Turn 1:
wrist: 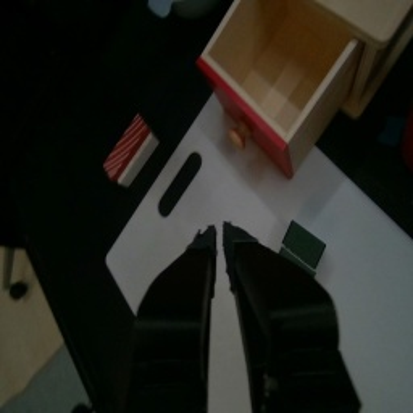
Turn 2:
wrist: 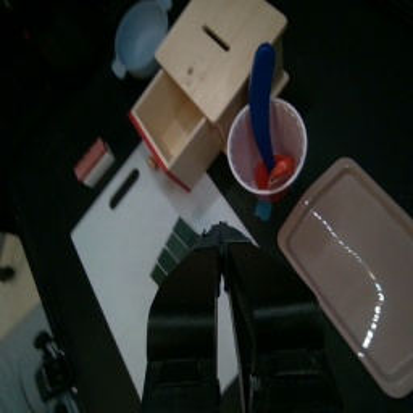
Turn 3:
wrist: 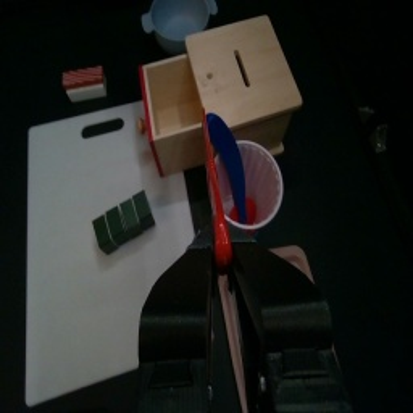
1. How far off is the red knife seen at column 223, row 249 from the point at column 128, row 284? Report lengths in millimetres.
331
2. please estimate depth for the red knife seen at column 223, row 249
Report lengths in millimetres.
108
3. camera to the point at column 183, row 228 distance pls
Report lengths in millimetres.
431
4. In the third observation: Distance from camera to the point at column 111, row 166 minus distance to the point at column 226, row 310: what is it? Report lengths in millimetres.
84
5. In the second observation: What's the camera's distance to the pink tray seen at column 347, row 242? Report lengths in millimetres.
371
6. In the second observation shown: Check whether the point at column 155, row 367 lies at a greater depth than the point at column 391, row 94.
no
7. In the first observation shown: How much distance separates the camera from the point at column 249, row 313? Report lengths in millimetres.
112
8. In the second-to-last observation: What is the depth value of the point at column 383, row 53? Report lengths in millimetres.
404
